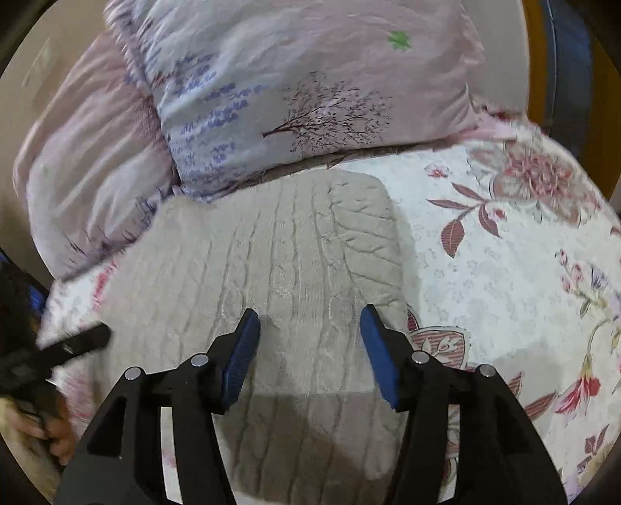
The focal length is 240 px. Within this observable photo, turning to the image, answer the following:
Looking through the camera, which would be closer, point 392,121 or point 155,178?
point 392,121

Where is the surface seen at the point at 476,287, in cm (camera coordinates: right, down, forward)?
(11.5, 2.4, 13.4)

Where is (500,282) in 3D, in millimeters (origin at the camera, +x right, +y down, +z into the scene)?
(136, 21, 129)

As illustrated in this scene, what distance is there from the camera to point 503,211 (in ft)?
0.537

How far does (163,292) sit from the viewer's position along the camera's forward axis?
16.3cm

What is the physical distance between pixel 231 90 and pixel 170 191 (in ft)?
0.585

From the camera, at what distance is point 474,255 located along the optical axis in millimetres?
148

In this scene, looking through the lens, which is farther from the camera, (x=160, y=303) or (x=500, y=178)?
(x=500, y=178)

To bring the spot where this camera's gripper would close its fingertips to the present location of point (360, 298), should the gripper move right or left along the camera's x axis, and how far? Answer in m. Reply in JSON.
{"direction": "right", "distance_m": 0.026}

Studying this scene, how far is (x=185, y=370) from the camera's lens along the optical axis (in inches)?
2.65

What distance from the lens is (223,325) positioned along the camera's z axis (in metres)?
0.132

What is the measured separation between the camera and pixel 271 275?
0.147m

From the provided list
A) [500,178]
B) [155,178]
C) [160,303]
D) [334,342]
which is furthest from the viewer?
[155,178]

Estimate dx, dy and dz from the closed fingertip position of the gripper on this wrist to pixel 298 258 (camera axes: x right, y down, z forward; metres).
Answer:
(-0.008, -0.033, 0.020)

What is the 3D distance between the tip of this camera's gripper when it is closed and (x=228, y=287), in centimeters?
6.0

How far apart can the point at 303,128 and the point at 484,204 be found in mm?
201

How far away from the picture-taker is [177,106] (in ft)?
0.689

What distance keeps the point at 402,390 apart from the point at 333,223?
0.378 feet

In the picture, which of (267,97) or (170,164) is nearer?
(267,97)

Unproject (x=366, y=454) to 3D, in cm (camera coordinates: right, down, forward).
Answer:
(2.4, 8.5, 7.2)

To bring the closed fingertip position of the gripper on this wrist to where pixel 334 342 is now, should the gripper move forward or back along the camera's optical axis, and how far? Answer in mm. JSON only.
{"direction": "back", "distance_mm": 19}

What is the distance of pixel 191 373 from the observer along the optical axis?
6.7 centimetres

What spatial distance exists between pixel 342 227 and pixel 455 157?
19.2cm

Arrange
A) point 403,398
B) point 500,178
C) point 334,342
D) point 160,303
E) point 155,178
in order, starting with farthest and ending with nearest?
point 155,178 > point 500,178 > point 160,303 > point 334,342 > point 403,398

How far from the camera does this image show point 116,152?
228 mm

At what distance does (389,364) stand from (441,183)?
0.662 ft

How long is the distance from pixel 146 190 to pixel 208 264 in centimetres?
20.4
